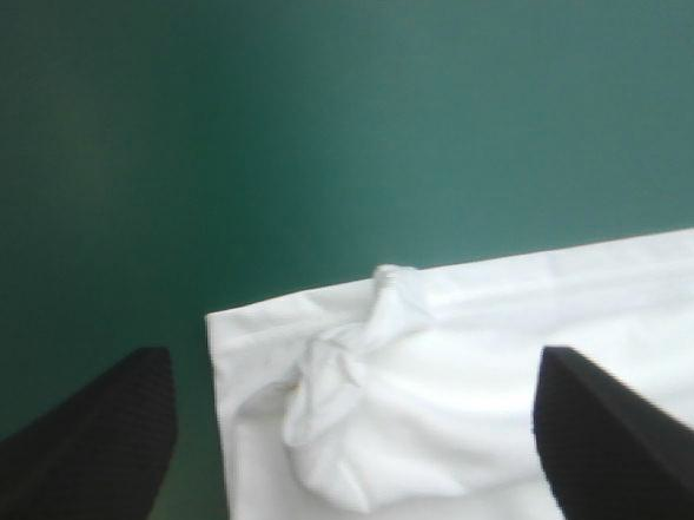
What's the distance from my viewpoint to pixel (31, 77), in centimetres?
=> 31.3 cm
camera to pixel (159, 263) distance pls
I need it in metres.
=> 0.295 m
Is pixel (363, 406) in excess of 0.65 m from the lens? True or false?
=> False
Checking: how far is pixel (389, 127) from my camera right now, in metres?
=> 0.298 m
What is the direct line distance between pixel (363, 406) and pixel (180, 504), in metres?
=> 0.096 m
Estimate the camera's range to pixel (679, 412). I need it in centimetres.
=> 26.9 cm
